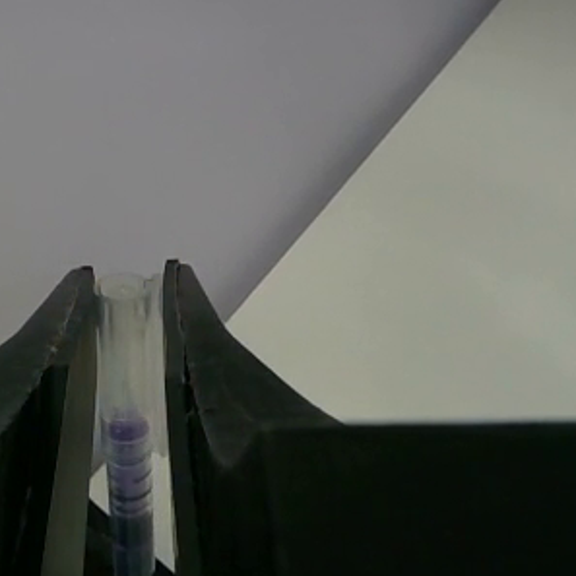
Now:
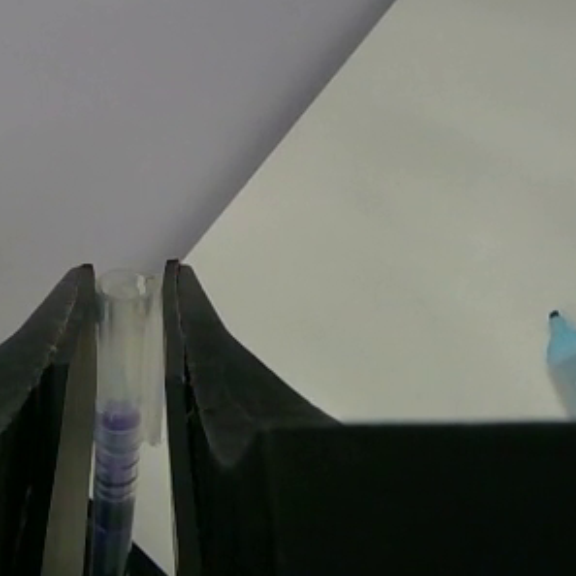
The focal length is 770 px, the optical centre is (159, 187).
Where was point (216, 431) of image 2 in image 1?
on the gripper
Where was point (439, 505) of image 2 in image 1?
on the gripper
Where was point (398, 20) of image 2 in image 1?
[442, 93]
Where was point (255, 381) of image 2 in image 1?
on the gripper
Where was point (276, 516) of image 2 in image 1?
on the gripper
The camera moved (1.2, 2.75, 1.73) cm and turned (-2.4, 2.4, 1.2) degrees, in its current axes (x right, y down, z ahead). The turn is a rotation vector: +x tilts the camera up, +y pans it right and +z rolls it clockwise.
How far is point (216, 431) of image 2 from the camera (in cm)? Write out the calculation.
Match in image 1: it moves with the camera, so can't triangulate
Depth by eye: about 7.2 cm
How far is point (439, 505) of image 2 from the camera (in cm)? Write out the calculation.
Match in image 1: it moves with the camera, so can't triangulate
Depth by eye: about 3.2 cm
